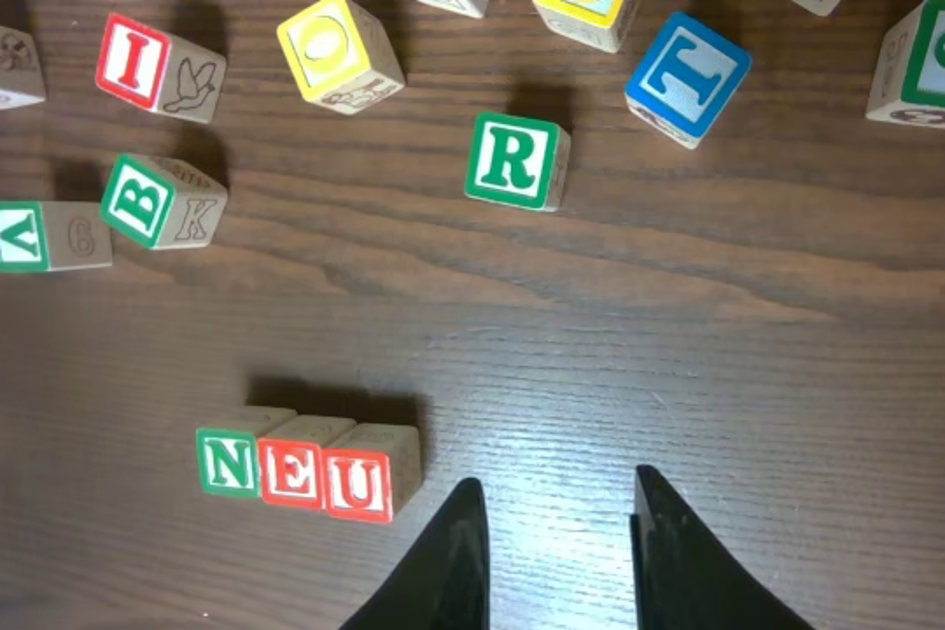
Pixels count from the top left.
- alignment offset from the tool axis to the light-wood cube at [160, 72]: Left by 150 millimeters, up by 65 millimeters.
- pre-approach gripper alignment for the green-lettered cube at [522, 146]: Left by 8 millimeters, up by 42 millimeters.
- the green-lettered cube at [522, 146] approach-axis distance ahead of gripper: 129 millimeters.
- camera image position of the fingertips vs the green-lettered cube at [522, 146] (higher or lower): Lower.
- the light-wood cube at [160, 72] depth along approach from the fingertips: 165 millimeters.
